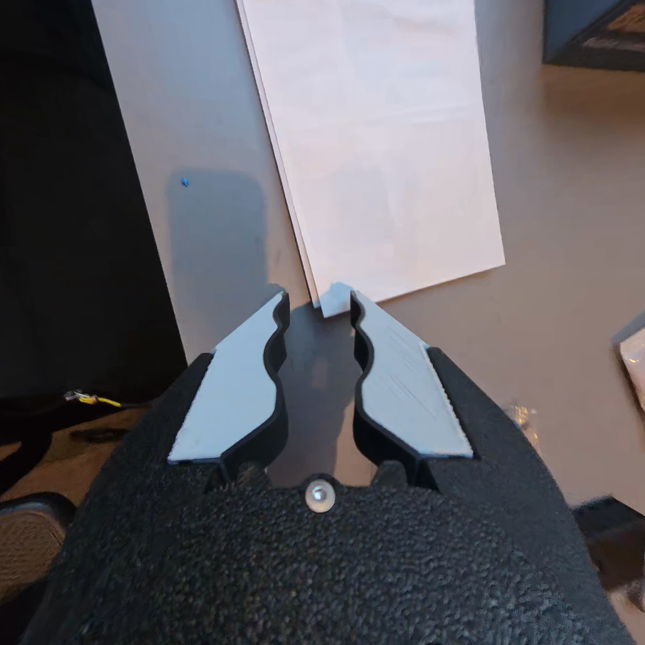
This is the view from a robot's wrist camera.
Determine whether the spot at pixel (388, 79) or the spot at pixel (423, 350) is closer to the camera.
The spot at pixel (423, 350).

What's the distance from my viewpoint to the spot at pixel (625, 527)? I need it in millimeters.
216 mm.

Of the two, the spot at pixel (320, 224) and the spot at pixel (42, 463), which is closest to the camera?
The spot at pixel (320, 224).

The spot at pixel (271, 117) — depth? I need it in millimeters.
140 mm.

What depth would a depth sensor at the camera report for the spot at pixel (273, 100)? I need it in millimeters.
139 mm.

